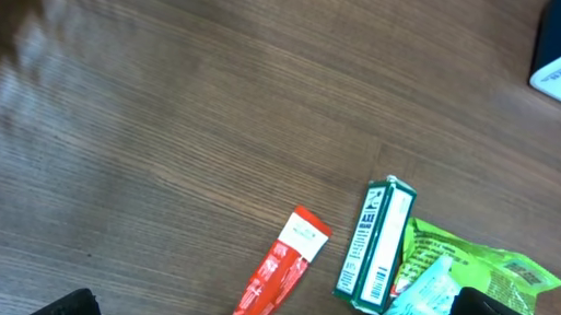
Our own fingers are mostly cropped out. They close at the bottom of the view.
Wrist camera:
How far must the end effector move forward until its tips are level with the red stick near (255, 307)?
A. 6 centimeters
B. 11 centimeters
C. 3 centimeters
B.
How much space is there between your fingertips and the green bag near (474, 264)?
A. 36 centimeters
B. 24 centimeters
B.
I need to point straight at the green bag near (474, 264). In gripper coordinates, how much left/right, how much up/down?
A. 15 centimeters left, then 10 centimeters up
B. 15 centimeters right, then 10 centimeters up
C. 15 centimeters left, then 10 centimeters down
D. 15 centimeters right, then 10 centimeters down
D.
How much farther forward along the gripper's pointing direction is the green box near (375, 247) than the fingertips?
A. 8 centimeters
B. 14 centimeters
B.
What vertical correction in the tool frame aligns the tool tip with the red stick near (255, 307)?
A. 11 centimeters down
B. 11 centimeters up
A.
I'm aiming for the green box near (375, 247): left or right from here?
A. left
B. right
B.
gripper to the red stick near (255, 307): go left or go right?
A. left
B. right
A.
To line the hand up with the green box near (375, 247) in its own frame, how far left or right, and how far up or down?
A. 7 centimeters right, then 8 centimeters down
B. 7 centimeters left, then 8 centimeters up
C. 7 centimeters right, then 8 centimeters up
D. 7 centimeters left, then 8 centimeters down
A.
